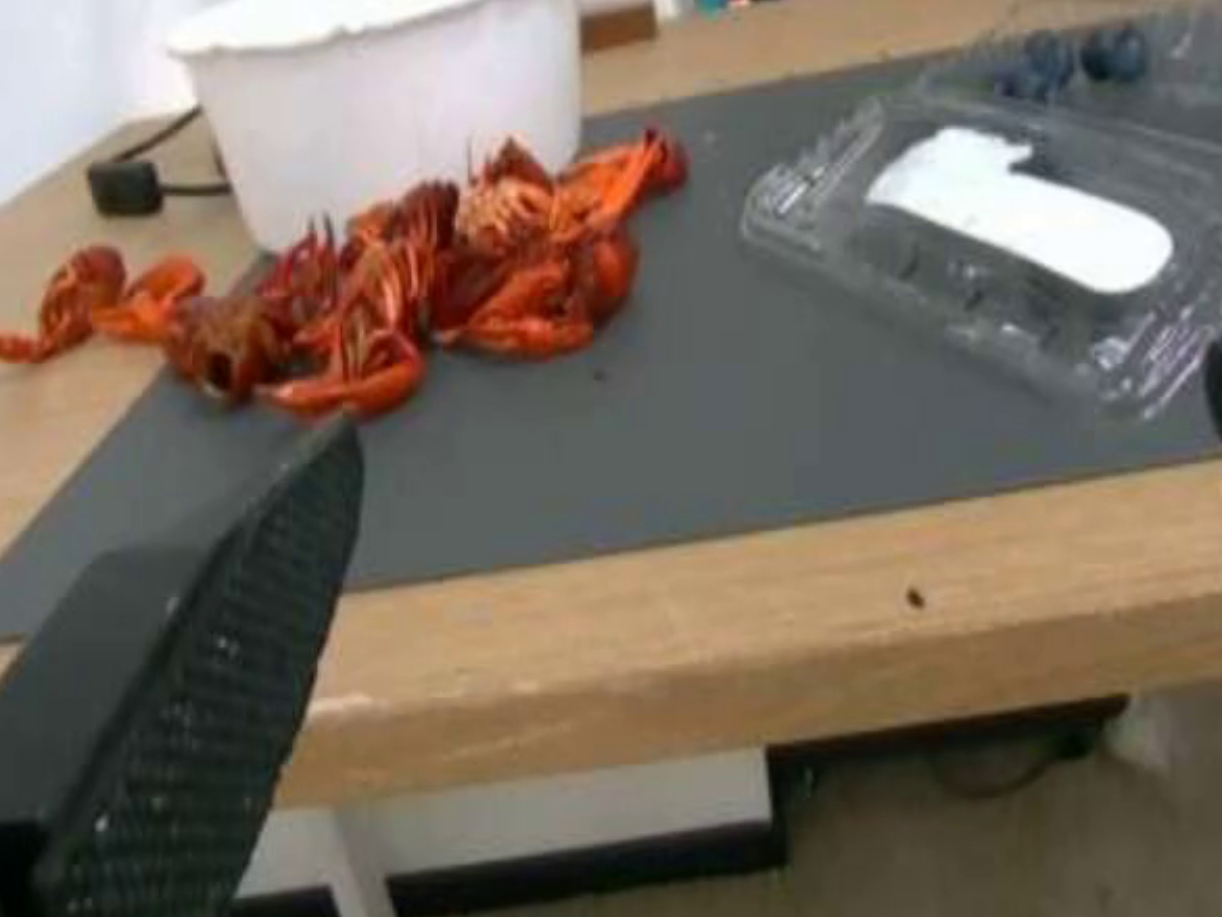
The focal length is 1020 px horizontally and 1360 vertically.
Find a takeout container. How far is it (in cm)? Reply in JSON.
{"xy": [356, 80], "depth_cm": 48.8}
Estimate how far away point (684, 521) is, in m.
0.307
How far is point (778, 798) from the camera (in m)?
1.238
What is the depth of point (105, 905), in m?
0.071
